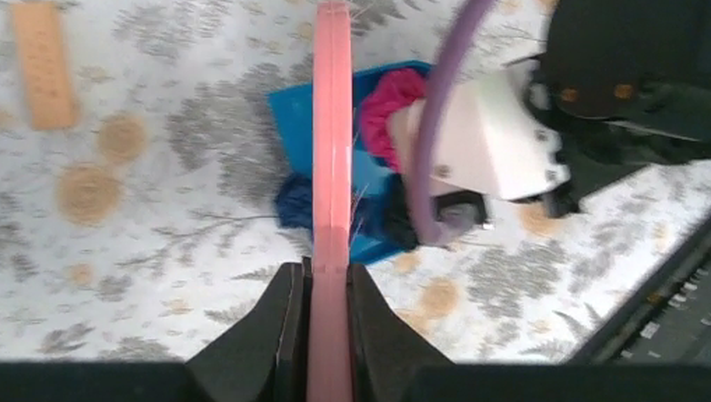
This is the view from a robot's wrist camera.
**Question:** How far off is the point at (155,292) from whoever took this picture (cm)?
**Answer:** About 39.3 centimeters from the camera.

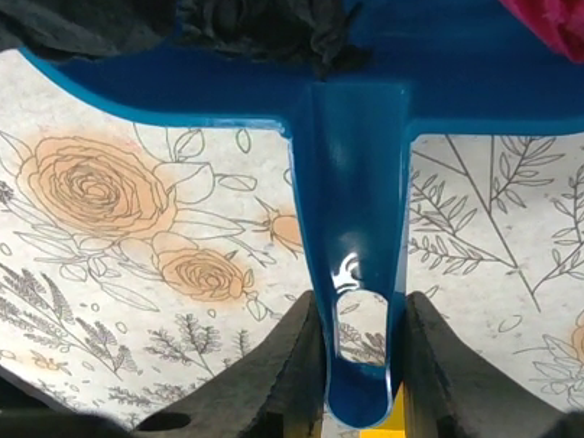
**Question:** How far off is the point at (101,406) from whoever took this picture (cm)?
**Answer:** About 28.2 centimeters from the camera.

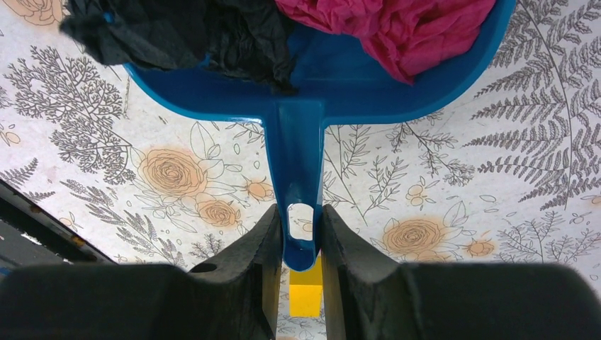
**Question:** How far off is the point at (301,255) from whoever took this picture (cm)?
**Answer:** About 13.5 centimeters from the camera.

